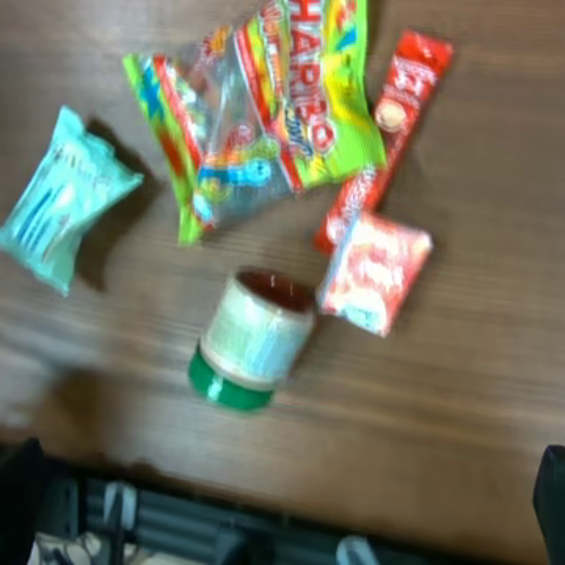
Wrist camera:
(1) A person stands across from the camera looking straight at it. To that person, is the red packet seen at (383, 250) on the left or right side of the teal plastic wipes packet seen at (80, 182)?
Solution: Left.
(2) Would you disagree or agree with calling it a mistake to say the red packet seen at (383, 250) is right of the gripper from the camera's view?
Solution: Disagree.
